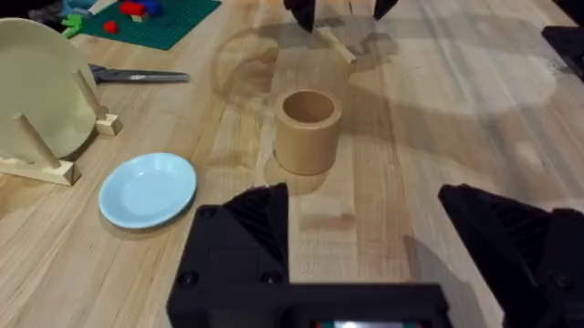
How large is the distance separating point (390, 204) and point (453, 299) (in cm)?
8.5

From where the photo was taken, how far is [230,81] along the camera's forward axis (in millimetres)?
400

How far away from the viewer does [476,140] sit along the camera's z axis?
336 millimetres

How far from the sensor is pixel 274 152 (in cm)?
32.2

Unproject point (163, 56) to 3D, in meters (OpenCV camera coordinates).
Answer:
(-0.165, -0.147, 0.438)

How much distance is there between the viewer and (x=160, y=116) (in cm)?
35.6

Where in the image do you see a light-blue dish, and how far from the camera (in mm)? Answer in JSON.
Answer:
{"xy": [149, 189], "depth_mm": 285}

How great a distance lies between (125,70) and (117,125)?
0.101 metres

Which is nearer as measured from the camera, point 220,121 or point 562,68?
point 220,121

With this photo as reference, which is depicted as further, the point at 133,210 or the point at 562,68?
the point at 562,68

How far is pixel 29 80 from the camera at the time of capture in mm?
266

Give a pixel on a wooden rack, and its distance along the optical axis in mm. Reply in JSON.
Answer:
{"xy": [36, 143], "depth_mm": 263}

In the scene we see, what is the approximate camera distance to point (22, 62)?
261 mm

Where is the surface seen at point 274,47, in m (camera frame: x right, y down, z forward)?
(-0.021, -0.163, 0.454)

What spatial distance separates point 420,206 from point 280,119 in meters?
0.138

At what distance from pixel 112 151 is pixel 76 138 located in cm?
3.3

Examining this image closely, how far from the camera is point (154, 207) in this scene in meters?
0.273

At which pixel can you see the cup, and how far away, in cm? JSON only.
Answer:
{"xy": [308, 130], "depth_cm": 26.4}

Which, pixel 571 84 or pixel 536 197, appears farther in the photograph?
pixel 571 84

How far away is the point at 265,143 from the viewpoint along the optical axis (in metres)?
0.330
